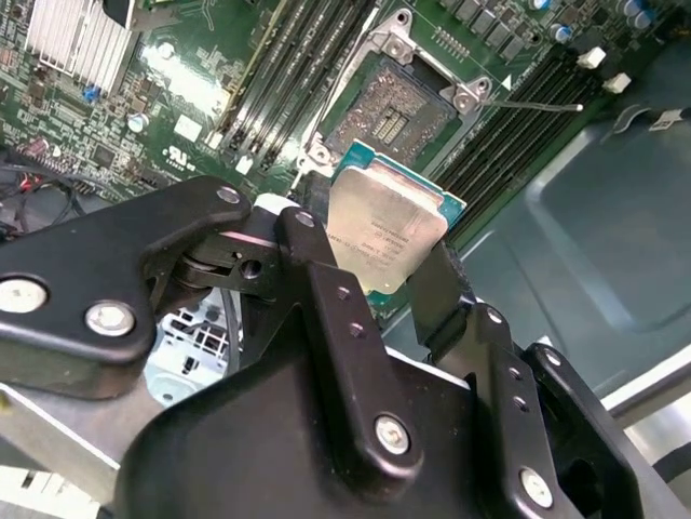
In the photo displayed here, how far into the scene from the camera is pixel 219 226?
9.7cm

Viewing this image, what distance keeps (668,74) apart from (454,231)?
13.4 cm

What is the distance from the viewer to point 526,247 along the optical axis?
0.777 ft

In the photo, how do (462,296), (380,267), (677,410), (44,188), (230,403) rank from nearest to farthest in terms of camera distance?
(230,403) → (462,296) → (380,267) → (44,188) → (677,410)

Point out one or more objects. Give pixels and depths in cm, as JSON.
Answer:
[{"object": "cpu", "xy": [383, 221], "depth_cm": 14.6}, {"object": "nearby open socket", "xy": [394, 103], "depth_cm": 23.5}]

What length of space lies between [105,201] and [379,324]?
0.212 m

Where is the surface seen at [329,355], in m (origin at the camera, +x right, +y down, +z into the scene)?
(-0.002, 0.016, 0.071)

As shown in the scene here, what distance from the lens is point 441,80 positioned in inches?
8.99

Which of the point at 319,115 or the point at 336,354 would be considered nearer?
the point at 336,354

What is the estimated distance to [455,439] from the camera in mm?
76

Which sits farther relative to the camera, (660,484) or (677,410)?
(677,410)

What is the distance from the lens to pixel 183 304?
9.9cm

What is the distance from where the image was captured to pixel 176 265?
0.323 feet

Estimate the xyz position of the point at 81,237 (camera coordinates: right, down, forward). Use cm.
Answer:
(-4.4, -0.3, 7.1)

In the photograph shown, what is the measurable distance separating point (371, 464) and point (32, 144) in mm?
289

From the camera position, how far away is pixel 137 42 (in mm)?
223

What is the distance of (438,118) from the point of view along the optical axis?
239 millimetres

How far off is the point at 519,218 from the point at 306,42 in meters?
0.156
